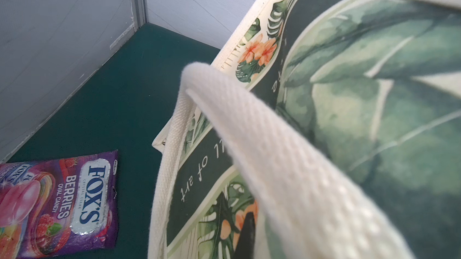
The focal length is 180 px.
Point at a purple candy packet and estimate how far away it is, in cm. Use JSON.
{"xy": [56, 212], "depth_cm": 23.0}
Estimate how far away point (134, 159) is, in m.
0.327
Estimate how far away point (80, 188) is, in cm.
25.1
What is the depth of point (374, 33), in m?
0.065
